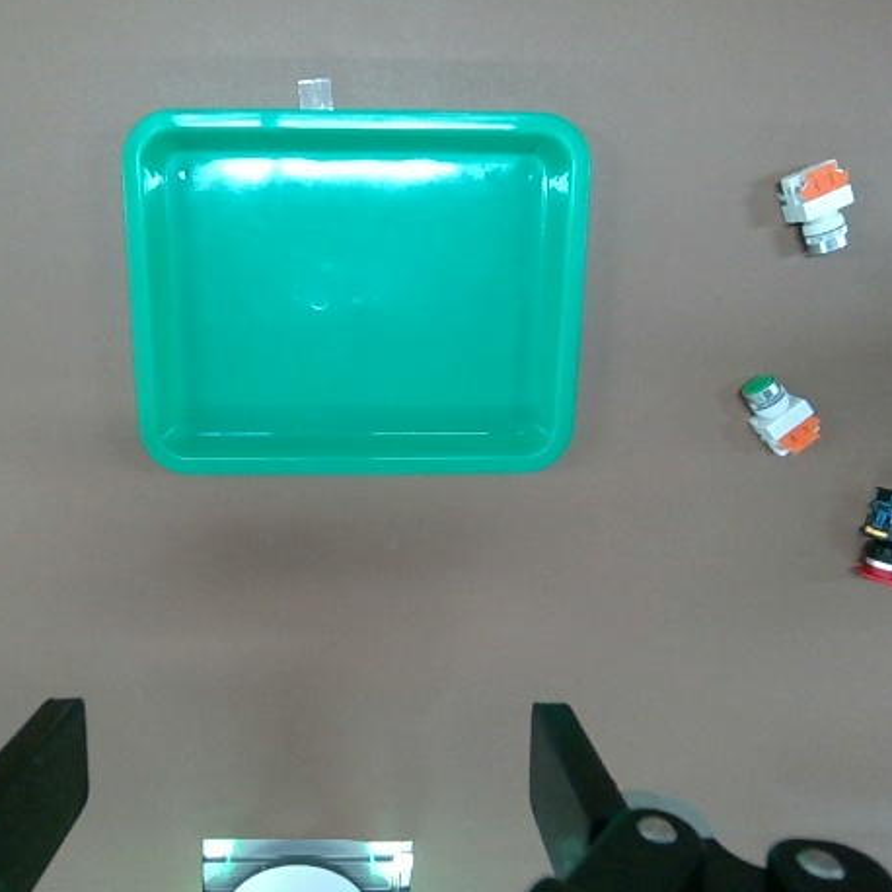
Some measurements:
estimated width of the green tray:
0.33 metres
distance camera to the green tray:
0.58 metres
